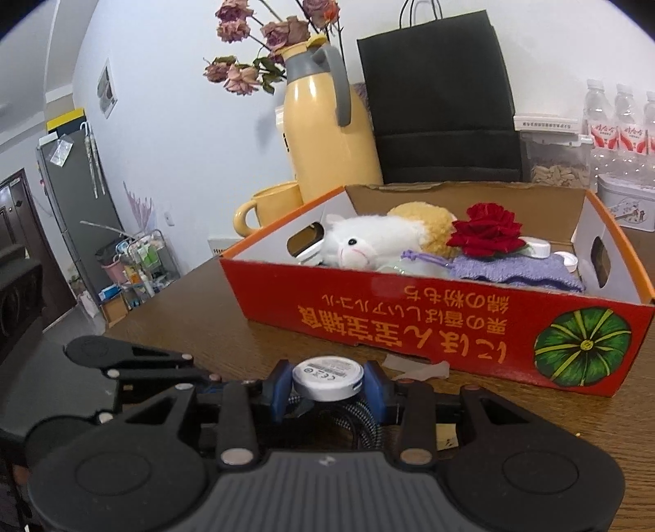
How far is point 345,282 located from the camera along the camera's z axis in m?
0.19

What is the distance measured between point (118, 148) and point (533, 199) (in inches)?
87.55

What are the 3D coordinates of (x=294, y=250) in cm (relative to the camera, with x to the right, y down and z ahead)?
(-3.9, -5.1, 34.7)

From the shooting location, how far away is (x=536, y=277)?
0.544 ft

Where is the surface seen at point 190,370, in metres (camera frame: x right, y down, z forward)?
(-0.083, 0.045, 0.167)

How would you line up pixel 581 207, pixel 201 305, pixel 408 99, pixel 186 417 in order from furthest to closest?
pixel 408 99, pixel 201 305, pixel 581 207, pixel 186 417

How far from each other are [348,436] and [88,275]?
290.1cm

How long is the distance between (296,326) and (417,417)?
0.19m

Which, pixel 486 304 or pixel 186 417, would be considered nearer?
pixel 186 417

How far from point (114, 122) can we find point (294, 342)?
6.934ft

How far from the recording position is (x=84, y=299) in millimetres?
2313

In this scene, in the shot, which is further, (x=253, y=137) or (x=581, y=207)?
(x=253, y=137)

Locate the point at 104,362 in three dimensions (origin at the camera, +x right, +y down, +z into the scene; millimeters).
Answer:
(-131, 39, 139)

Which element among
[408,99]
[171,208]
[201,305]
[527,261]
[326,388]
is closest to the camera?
[326,388]

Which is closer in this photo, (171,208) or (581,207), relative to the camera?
(581,207)

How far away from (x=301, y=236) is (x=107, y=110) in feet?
6.96

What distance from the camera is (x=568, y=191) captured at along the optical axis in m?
0.24

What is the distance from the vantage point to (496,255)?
19.3 centimetres

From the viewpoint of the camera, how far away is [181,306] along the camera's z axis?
37.8 cm

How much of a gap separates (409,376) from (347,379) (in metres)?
0.07

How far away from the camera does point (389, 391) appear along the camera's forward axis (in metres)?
0.10

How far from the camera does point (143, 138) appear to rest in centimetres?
123.2

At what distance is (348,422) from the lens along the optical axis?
14.4 centimetres
